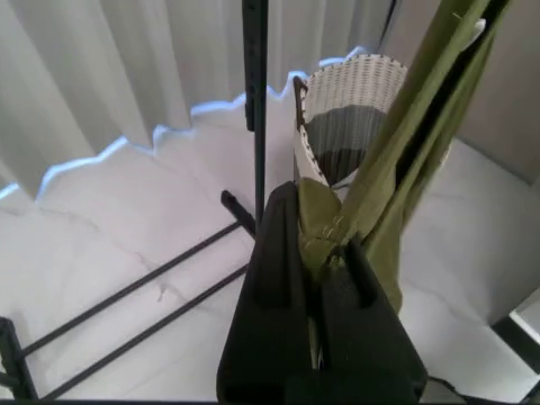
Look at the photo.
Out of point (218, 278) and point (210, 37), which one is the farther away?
point (210, 37)
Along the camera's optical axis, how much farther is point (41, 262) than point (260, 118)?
318 mm
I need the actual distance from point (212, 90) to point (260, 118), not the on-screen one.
756 mm
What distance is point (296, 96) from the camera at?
758 mm
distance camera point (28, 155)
1156 mm
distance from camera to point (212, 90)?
1430 mm
